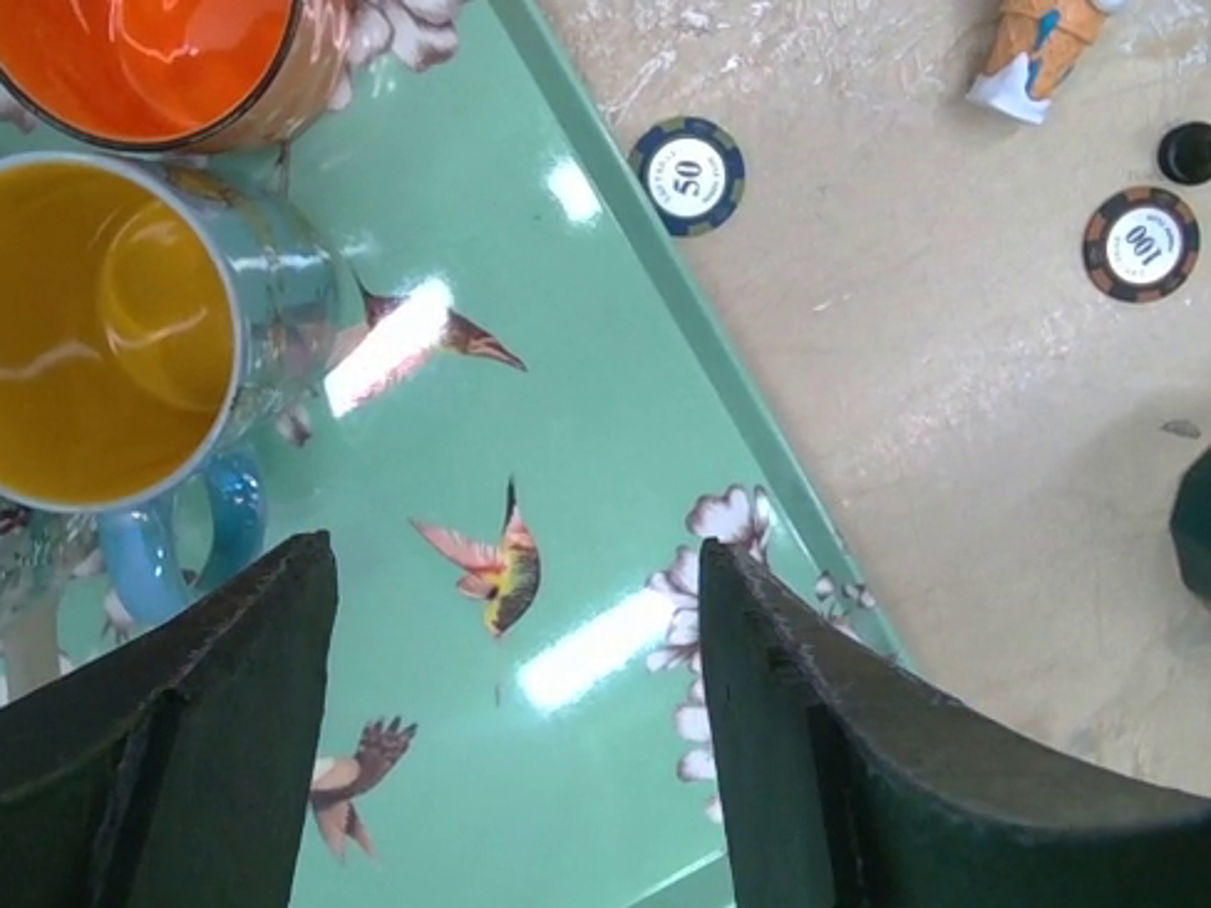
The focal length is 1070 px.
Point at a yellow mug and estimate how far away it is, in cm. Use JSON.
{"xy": [112, 289], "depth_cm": 34.0}
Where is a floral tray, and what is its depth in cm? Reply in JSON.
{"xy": [514, 767], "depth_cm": 39.3}
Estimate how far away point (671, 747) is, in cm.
39.2
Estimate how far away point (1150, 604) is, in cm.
38.9
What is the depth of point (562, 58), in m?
0.337
